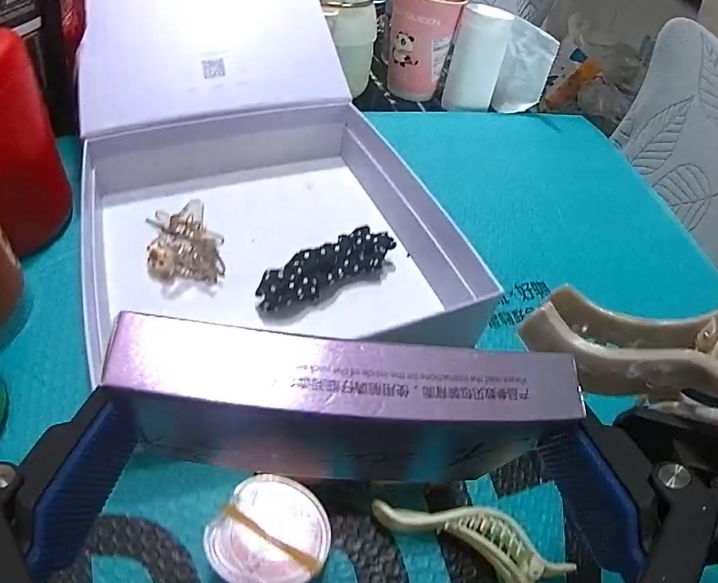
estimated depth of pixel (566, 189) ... 44.7 cm
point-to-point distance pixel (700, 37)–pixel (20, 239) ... 78.5 cm
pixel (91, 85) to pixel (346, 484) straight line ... 33.6 cm
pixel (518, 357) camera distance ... 9.2 cm
